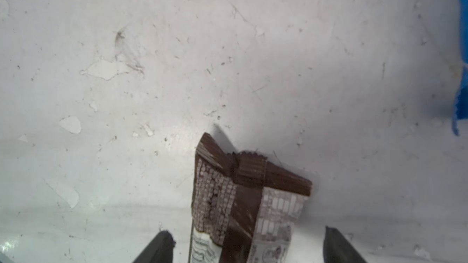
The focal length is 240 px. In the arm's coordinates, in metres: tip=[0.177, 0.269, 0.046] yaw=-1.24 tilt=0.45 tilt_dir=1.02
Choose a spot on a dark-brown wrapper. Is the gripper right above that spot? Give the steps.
Dark-brown wrapper: pixel (233, 223)
Spot straight below the gripper: (249, 226)
Offset right in the picture ≈ -0.007 m
Offset up in the picture ≈ 0.000 m
Picture right, in the arm's axes = (cos(yaw), sin(yaw)) = (cos(-1.24), sin(-1.24)) = (0.325, -0.946)
Picture up, in the arm's axes = (-sin(yaw), cos(yaw)) = (0.946, 0.325)
Move = offset right × picture right + offset up × picture up = -0.007 × (0.325, -0.946) + 0.000 × (0.946, 0.325) = (-0.002, 0.007) m
New position = tip + move = (0.177, 0.269) + (-0.002, 0.007) = (0.175, 0.276) m
Distance to move = √((-0.002)² + 0.007²) = 0.007 m
Lined up (within 0.02 m)? 0.007 < 0.02, so yes
